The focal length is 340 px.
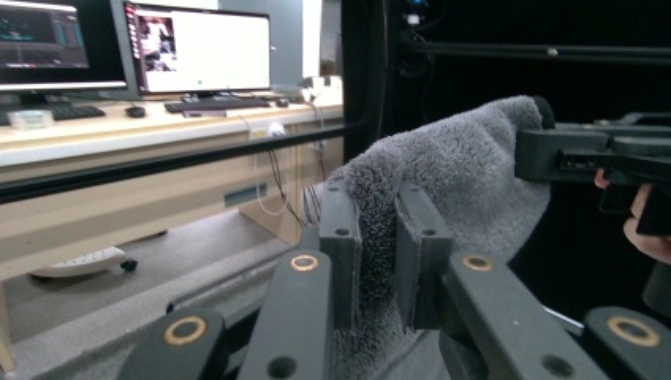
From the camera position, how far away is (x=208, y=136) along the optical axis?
4.281ft

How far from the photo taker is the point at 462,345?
68 millimetres

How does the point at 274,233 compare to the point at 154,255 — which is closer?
the point at 154,255

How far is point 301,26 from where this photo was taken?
195.79 inches

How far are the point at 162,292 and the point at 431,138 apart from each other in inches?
64.25

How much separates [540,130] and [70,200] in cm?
134.1

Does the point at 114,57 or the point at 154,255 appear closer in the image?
the point at 114,57

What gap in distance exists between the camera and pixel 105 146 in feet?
3.504

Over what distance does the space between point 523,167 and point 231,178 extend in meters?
1.420

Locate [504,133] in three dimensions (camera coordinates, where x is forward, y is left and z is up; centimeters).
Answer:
(17.0, -8.4, 2.8)

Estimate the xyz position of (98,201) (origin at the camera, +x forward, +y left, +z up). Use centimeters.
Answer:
(115.8, 80.6, -3.9)

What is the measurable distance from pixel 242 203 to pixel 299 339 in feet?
5.136

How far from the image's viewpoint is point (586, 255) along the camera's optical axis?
1118 mm

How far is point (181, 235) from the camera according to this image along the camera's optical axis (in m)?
1.916

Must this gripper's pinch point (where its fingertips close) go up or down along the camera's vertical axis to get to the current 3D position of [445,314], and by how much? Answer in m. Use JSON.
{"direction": "down", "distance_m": 0.020}

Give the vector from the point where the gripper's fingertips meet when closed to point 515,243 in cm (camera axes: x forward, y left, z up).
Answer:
(6.7, -8.5, -2.0)

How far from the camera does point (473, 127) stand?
0.163 m

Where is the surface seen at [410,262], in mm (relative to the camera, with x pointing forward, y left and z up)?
(83, -18, -17)

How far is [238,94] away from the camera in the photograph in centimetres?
172.5

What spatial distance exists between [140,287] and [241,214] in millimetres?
762

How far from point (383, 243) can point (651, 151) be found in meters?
0.148

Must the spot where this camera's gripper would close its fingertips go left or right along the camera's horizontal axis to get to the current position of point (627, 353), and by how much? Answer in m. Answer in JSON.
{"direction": "right", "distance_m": 0.033}

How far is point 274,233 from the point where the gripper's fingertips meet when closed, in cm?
190.5

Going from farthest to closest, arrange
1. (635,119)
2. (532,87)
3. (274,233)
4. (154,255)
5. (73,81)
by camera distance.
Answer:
(274,233)
(154,255)
(73,81)
(532,87)
(635,119)

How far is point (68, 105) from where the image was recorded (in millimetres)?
1342

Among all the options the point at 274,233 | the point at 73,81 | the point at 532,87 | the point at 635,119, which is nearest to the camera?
the point at 635,119
